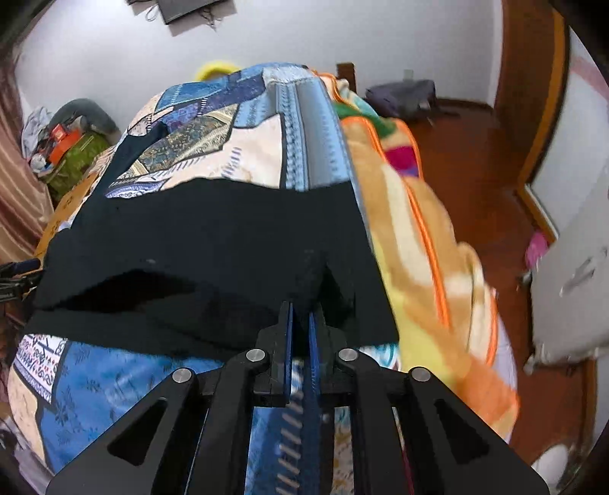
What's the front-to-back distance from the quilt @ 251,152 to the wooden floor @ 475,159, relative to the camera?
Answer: 66.8 cm.
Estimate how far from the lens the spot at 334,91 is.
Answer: 32.8 cm.
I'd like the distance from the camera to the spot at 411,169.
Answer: 27.7 cm.
